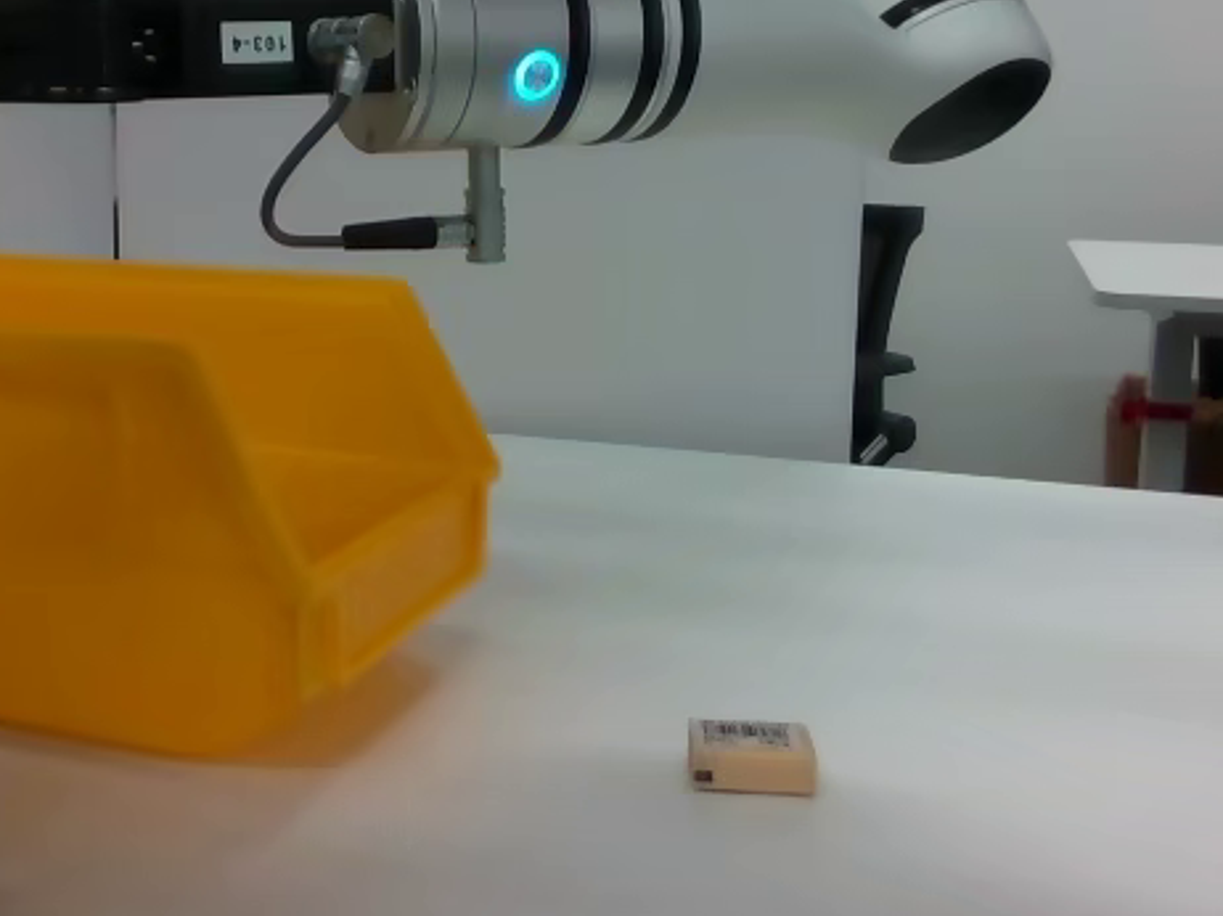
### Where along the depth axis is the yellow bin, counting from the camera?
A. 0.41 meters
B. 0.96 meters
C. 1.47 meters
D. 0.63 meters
A.

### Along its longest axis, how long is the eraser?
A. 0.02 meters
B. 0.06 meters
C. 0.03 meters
C.

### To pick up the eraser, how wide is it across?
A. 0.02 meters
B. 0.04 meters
A.

